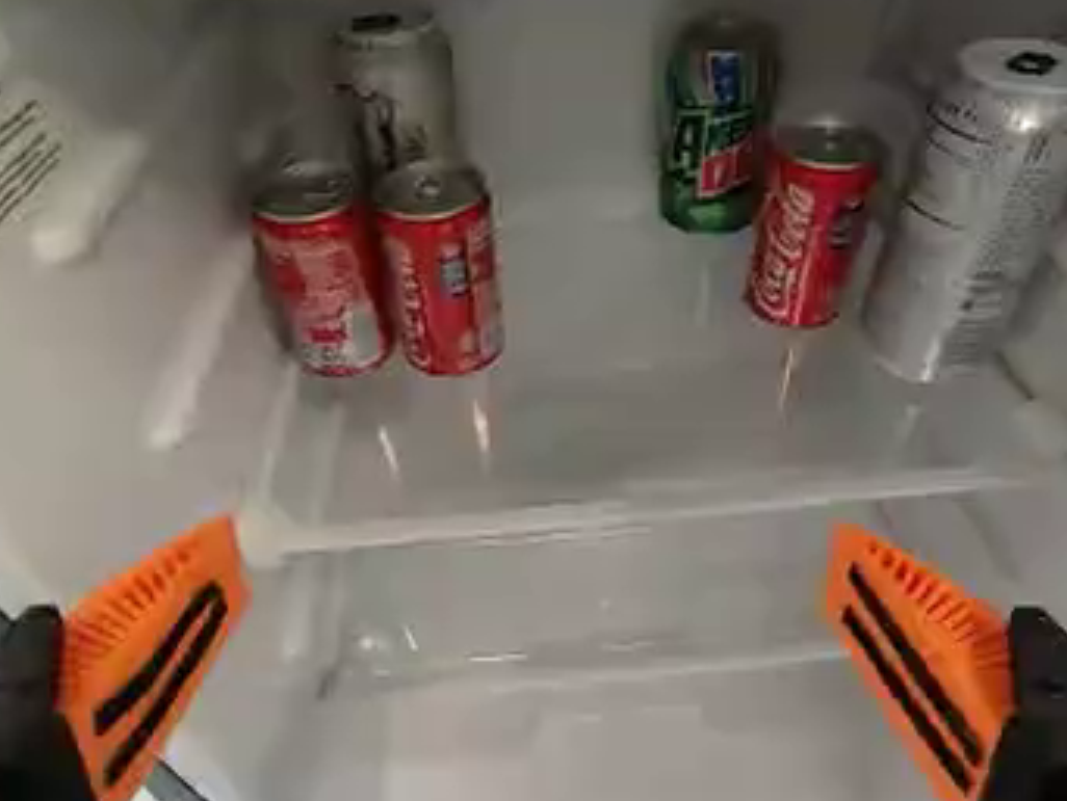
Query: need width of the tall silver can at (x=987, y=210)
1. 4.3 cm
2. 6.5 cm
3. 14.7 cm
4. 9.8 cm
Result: 2
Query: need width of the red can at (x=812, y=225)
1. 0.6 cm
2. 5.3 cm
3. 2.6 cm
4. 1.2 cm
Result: 2
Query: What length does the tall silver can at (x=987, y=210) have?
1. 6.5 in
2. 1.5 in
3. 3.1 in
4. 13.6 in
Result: 1
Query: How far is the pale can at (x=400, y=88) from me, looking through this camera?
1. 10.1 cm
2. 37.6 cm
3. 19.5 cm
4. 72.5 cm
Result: 2
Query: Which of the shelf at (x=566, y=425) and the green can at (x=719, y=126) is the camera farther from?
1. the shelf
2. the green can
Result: 1
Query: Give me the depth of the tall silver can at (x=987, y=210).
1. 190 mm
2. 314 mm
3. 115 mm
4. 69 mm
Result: 2
